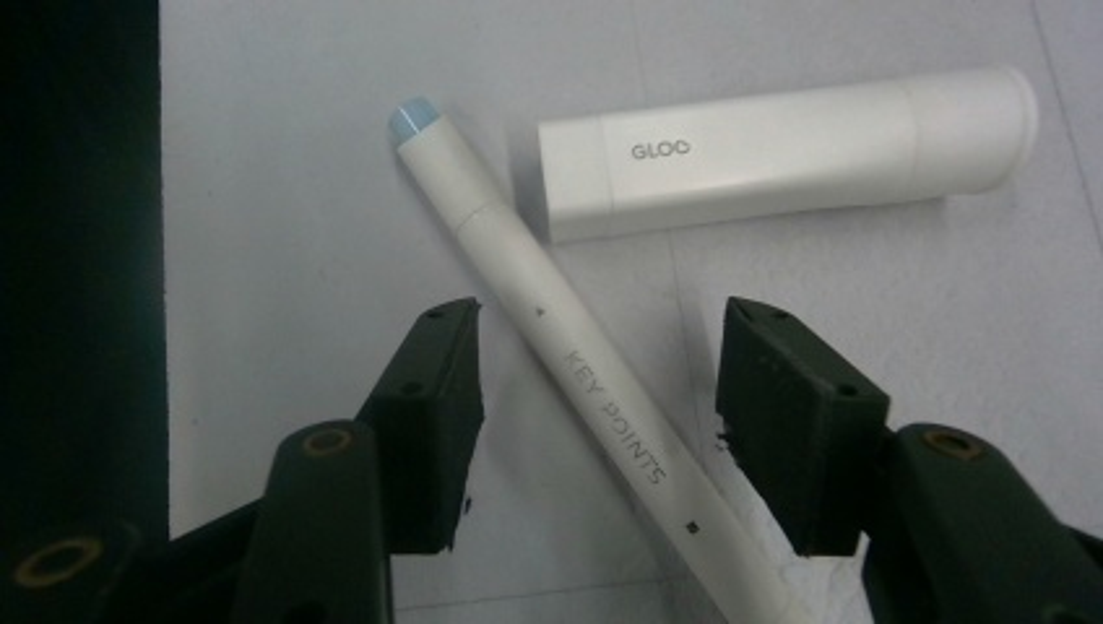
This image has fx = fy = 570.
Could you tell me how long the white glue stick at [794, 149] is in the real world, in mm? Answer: Probably 89 mm.
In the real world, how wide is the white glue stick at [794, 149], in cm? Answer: About 2.2 cm across.
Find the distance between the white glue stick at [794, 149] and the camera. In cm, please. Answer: 10.2 cm or so.
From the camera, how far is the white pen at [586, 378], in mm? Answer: Depth: 104 mm.
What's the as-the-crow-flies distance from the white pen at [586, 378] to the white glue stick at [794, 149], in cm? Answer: That's roughly 5.6 cm.
